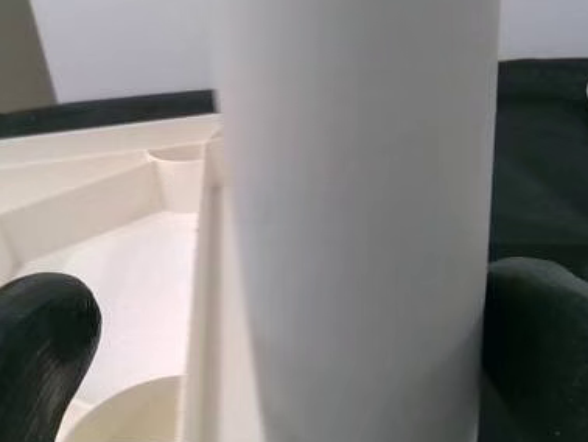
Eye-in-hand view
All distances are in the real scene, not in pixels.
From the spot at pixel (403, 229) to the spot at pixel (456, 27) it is 0.9 in.
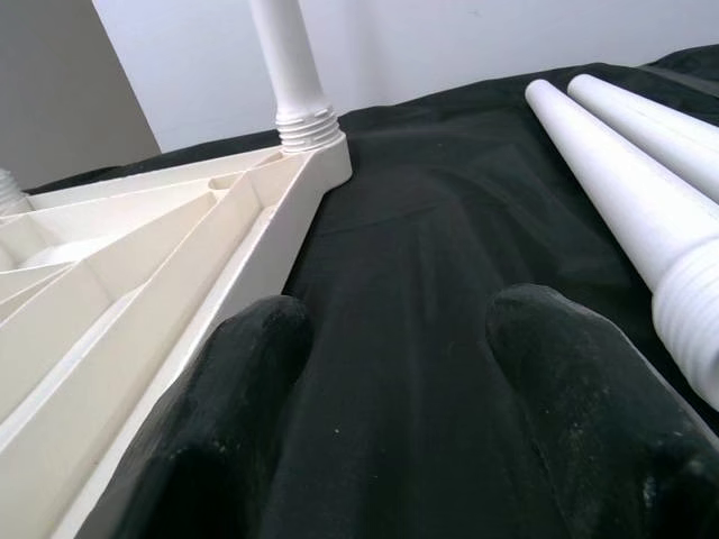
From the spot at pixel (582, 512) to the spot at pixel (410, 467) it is 3.1 in.
